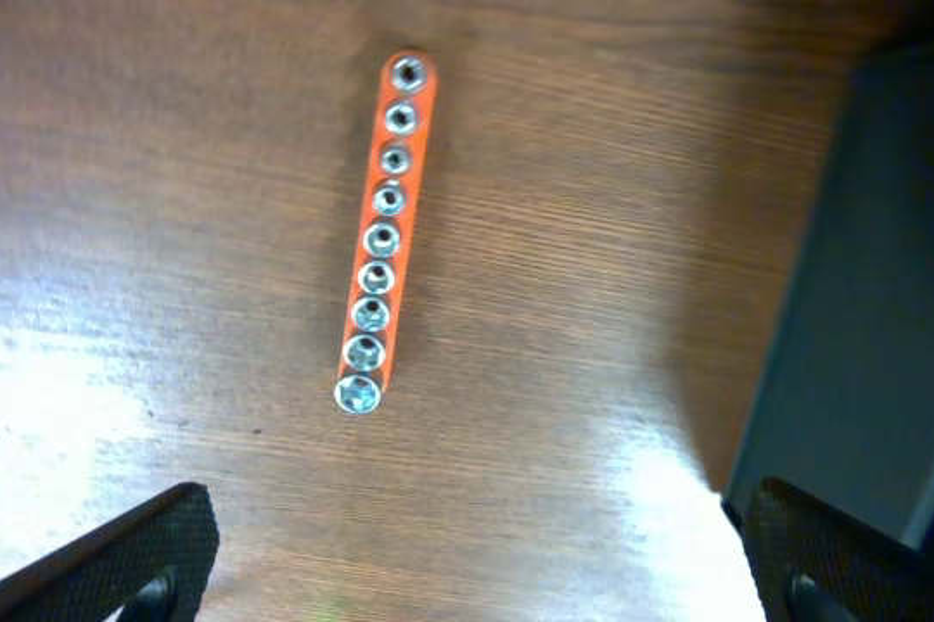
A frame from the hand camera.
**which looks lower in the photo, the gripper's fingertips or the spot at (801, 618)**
the spot at (801, 618)

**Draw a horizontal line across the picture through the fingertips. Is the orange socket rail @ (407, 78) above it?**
yes

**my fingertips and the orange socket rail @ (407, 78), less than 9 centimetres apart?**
no

